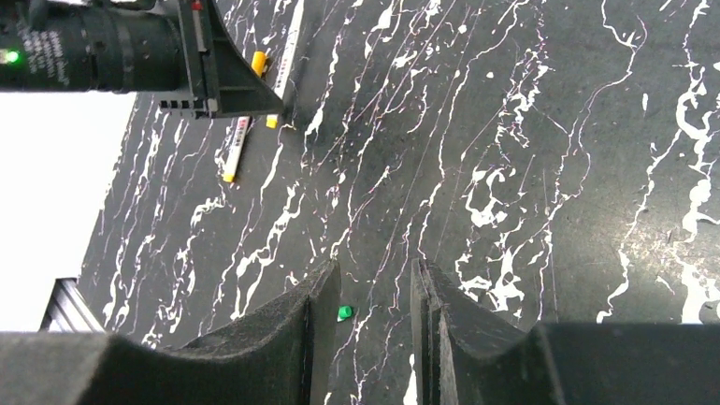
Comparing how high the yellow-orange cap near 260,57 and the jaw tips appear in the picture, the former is higher.
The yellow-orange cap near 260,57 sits 363 millimeters from the gripper's fingertips.
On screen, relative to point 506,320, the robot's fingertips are higher.
